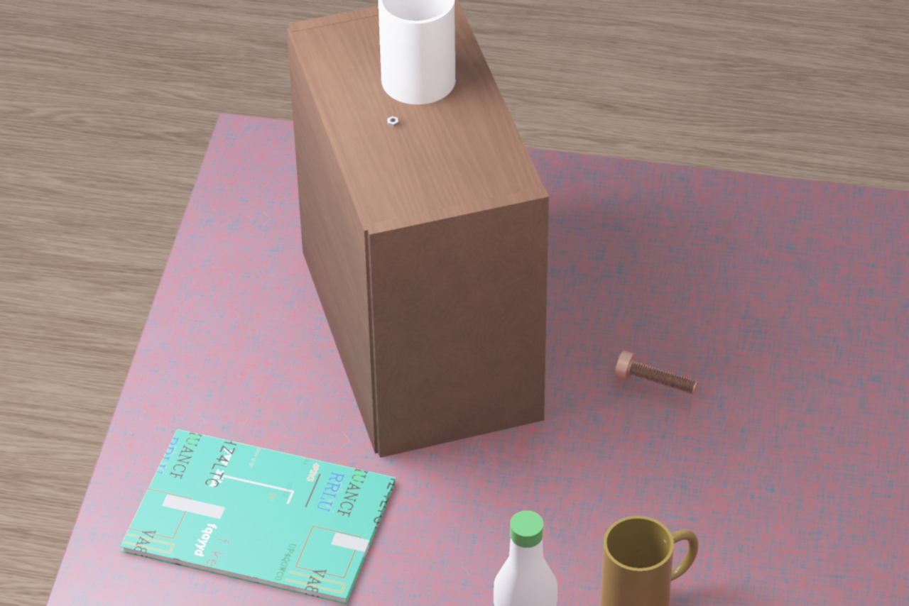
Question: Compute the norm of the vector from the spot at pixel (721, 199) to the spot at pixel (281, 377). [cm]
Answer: 56cm

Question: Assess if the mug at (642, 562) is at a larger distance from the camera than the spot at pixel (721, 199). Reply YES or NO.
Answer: NO

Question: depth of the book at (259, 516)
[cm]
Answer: 277cm

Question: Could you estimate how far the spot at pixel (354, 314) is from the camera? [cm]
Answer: 278cm

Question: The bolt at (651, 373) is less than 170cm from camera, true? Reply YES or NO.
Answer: NO

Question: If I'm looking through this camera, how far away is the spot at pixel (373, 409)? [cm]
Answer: 279cm

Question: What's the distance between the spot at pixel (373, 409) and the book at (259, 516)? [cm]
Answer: 16cm

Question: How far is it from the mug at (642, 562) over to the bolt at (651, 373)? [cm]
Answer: 27cm

